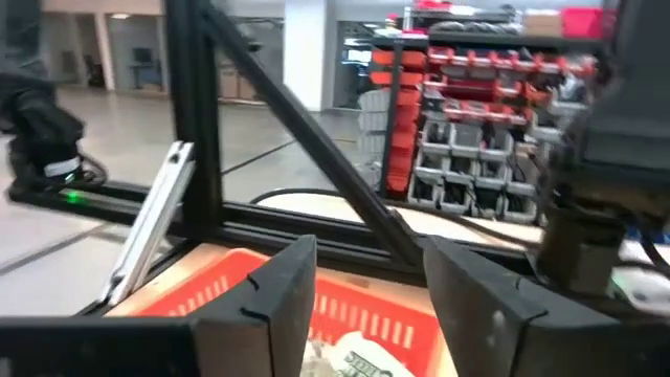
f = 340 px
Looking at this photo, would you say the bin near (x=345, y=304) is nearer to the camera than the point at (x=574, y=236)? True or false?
true
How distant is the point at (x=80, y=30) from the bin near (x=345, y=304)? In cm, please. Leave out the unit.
613.3
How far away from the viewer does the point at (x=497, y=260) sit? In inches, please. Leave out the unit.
12.8
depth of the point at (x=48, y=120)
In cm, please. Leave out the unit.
40.7
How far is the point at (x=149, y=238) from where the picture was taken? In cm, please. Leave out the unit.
28.9
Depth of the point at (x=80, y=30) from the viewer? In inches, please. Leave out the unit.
183.0
